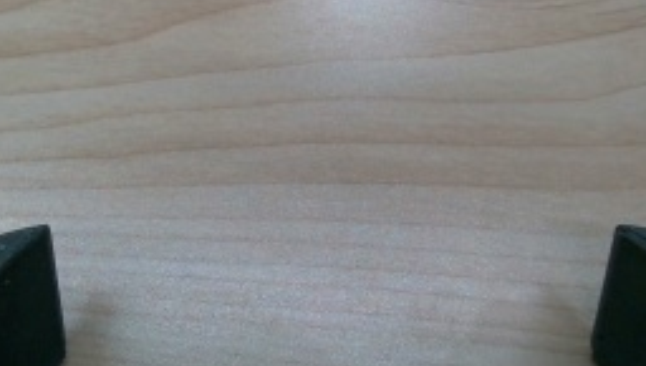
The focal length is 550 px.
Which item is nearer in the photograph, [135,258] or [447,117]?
[135,258]

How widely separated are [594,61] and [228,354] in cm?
10.5

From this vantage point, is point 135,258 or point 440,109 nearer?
point 135,258

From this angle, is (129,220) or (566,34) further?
(566,34)

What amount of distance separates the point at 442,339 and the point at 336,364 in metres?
0.019

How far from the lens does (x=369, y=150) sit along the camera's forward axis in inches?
4.56

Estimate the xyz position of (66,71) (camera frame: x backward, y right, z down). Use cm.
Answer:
(-12.1, -5.8, -2.5)

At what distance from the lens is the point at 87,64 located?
0.401 feet

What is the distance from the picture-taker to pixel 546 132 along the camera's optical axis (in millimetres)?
121

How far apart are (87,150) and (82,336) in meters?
0.039

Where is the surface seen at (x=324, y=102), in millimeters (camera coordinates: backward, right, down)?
(-121, 0, -17)

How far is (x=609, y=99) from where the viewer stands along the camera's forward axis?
0.416ft

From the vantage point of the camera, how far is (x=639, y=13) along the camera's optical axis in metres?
0.141

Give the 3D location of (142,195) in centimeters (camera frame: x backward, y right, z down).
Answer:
(-10.7, -3.6, 0.3)

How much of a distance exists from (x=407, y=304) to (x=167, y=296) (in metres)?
0.044

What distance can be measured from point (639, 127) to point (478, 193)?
0.041 metres

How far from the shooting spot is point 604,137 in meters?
0.121

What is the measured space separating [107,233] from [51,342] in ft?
0.096

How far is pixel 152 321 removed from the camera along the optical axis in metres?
0.095

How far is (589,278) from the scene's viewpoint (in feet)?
0.344

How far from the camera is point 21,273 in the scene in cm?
7.0
